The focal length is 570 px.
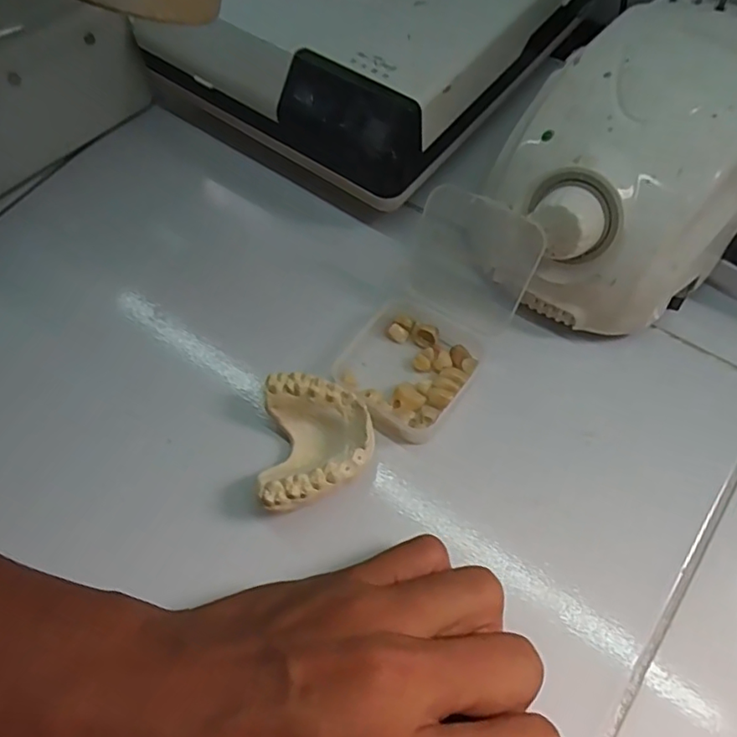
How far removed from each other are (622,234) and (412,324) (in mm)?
100

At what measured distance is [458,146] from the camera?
0.315 metres

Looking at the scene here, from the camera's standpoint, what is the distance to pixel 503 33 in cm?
28.5

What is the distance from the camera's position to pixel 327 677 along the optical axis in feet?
0.550

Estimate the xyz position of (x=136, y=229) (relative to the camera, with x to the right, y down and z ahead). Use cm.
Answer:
(-18.1, -10.9, 44.6)

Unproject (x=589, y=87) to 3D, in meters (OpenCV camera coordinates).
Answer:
(0.094, -0.119, 0.242)

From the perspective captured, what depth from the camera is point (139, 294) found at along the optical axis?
49.4 cm

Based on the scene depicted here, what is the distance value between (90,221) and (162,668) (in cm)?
33.2

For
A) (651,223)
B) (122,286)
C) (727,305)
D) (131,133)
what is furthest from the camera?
(122,286)

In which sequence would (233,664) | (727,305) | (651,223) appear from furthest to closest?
(727,305) → (651,223) → (233,664)

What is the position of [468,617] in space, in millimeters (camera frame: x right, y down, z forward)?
(34, 85, 194)

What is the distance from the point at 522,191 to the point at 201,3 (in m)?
0.146

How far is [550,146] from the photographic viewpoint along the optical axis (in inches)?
9.65

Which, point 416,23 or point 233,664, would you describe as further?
point 416,23

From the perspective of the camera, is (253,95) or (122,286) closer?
(253,95)

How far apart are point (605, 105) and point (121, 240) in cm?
35.5

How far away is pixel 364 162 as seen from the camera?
28.0 centimetres

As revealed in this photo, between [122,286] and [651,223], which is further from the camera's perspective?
[122,286]

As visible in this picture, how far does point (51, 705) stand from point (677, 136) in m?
0.295

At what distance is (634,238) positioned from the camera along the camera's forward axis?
0.761 ft

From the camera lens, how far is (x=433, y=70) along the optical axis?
271mm

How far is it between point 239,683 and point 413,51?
0.909 ft

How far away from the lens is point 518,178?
254mm
